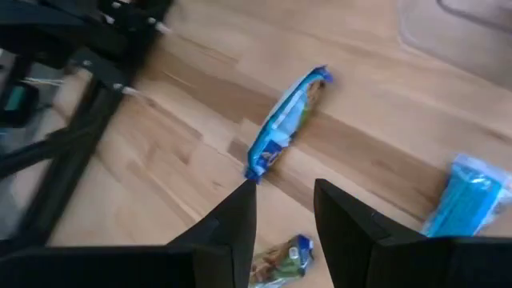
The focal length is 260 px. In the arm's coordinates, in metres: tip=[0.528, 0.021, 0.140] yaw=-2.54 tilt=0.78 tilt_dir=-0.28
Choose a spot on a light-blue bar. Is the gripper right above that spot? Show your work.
Light-blue bar: pixel (471, 196)
Where the gripper would land: (359, 195)
Offset right in the picture: about 0.078 m
Offset up in the picture: about -0.001 m
Picture right, in the arm's axes = (cos(yaw), sin(yaw)) = (cos(-2.54), sin(-2.54)) = (-0.824, -0.566)
Picture up, in the arm's axes = (-sin(yaw), cos(yaw)) = (0.566, -0.824)
Move = offset right * picture right + offset up * picture up = 0.078 * (-0.824, -0.566) + (-0.001) * (0.566, -0.824) = (-0.065, -0.043) m
Target = tip + move = (0.528, 0.021) + (-0.065, -0.043) = (0.463, -0.022) m
Length of the move = sqrt((-0.065)^2 + (-0.043)^2) = 0.078 m
Lined up (within 0.02 m)? 0.078 >= 0.02, so no
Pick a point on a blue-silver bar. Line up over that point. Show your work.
Blue-silver bar: pixel (288, 124)
Where the gripper would land: (359, 195)
Offset right in the picture: about -0.055 m
Offset up in the picture: about 0.068 m
Picture right, in the arm's axes = (cos(yaw), sin(yaw)) = (cos(-2.54), sin(-2.54)) = (-0.824, -0.566)
Picture up, in the arm's axes = (-sin(yaw), cos(yaw)) = (0.566, -0.824)
Move = offset right * picture right + offset up * picture up = -0.055 * (-0.824, -0.566) + 0.068 * (0.566, -0.824) = (0.084, -0.025) m
Target = tip + move = (0.528, 0.021) + (0.084, -0.025) = (0.612, -0.004) m
Length of the move = sqrt(0.084^2 + (-0.025)^2) = 0.088 m
Lined up to begin with (within 0.02 m)? 0.088 >= 0.02, so no
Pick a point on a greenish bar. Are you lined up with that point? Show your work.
Greenish bar: pixel (279, 264)
Where the gripper would land: (359, 195)
Offset right in the picture: about -0.070 m
Offset up in the picture: about -0.061 m
Picture right, in the arm's axes = (cos(yaw), sin(yaw)) = (cos(-2.54), sin(-2.54)) = (-0.824, -0.566)
Picture up, in the arm's axes = (-sin(yaw), cos(yaw)) = (0.566, -0.824)
Move = offset right * picture right + offset up * picture up = -0.070 * (-0.824, -0.566) + (-0.061) * (0.566, -0.824) = (0.023, 0.090) m
Target = tip + move = (0.528, 0.021) + (0.023, 0.090) = (0.551, 0.111) m
Length of the move = sqrt(0.023^2 + 0.090^2) = 0.093 m
Lined up (within 0.02 m)? 0.093 >= 0.02, so no
